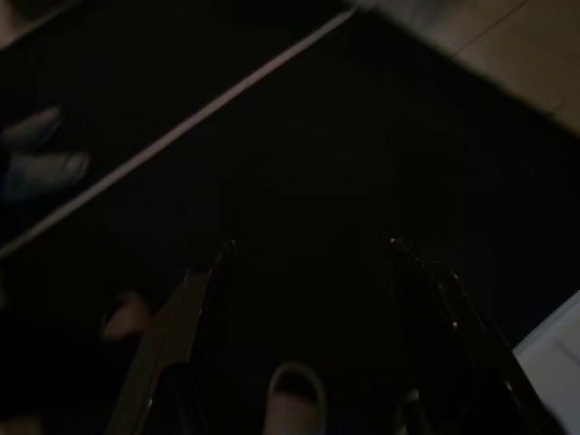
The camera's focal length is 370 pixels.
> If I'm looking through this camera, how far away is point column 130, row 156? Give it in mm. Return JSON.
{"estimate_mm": 1002}
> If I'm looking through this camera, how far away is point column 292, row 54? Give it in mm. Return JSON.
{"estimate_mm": 1054}
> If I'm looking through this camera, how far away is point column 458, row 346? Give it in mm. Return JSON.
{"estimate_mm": 68}
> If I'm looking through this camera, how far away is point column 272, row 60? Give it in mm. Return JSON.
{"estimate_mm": 1058}
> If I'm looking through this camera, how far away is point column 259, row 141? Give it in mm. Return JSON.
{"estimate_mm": 936}
